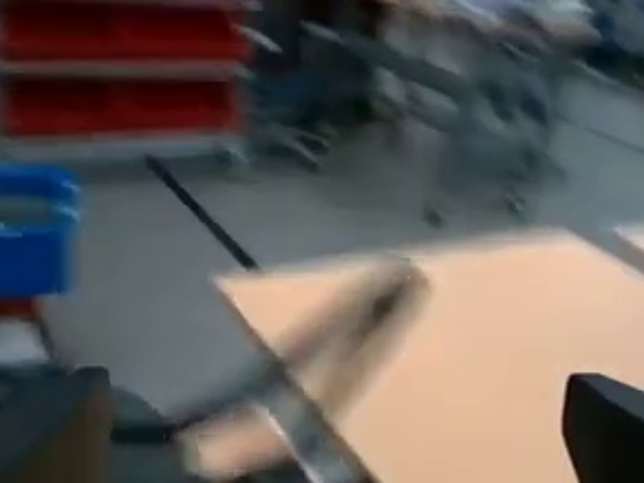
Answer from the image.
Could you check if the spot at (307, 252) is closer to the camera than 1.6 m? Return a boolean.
False

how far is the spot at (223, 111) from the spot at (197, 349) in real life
163.1 cm

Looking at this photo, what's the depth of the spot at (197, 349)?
About 230.3 cm from the camera.

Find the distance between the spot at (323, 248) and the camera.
I'd say 311.8 cm.

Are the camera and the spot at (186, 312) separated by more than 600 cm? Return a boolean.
False

